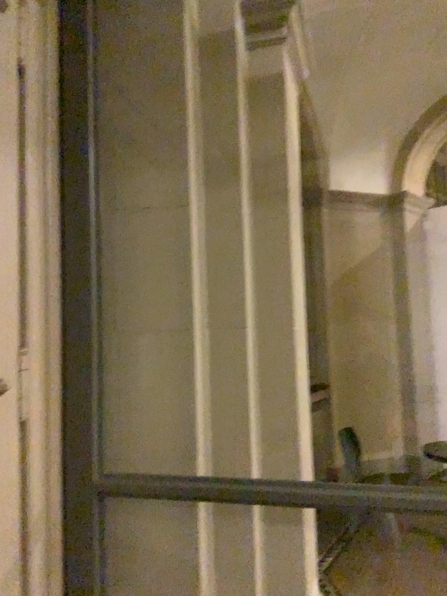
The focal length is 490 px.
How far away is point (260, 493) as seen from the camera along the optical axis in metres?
1.65

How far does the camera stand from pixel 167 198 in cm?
206

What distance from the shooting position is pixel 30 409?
163cm

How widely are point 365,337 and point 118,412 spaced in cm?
100

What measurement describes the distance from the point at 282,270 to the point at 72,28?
51.3 inches

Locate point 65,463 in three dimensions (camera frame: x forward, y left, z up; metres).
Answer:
(1.81, 0.58, -0.63)

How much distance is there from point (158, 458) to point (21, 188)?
1.14m

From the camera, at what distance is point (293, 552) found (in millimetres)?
2193

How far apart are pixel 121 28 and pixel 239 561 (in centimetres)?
228

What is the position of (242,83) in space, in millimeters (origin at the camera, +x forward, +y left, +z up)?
(2191, -87, 919)

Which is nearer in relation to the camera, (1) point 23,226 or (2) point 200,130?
(1) point 23,226

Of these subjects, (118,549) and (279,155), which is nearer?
(118,549)

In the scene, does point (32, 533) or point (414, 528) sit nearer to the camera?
point (32, 533)

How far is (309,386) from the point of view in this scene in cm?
213

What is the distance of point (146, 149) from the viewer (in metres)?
2.09

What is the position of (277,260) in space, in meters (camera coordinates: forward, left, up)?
(2.28, -0.25, 0.14)

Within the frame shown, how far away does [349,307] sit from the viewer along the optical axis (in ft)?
5.38

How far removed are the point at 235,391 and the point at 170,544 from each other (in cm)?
65

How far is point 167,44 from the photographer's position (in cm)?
211

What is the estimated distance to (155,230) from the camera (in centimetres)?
206

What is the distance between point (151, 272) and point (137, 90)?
779 millimetres

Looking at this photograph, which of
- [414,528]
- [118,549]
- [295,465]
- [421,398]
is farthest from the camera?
[414,528]

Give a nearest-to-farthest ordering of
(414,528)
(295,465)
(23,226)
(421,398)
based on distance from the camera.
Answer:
1. (421,398)
2. (23,226)
3. (295,465)
4. (414,528)
